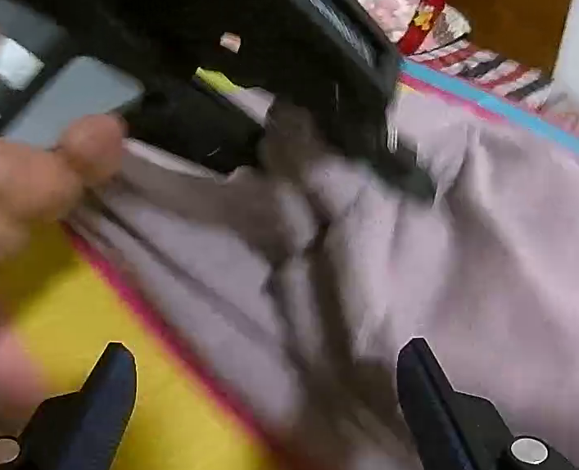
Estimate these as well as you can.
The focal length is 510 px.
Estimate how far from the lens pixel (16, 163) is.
10.2 cm.
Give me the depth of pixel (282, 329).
17.1 cm.
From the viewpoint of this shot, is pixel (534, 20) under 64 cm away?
No.
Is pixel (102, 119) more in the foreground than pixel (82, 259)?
Yes.
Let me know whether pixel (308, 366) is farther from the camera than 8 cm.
Yes.
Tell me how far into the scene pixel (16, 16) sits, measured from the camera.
11.0 cm.
